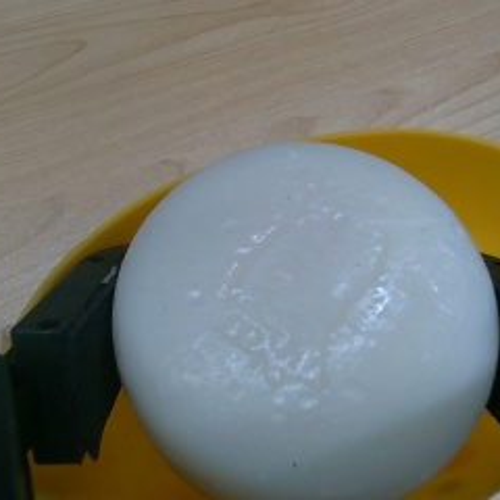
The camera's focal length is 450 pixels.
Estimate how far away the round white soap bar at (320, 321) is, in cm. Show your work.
Actual size ≈ 6.1 cm
Edges: (115, 321), (496, 321)
Size in pixels = 496 - 115 = 381 px
Distance from the camera = focal length × actual size / size in pixels = 450 × 6.1 / 381 = 7.2 cm
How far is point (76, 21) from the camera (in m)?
0.174
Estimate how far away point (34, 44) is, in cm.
17.0
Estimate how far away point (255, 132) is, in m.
0.162
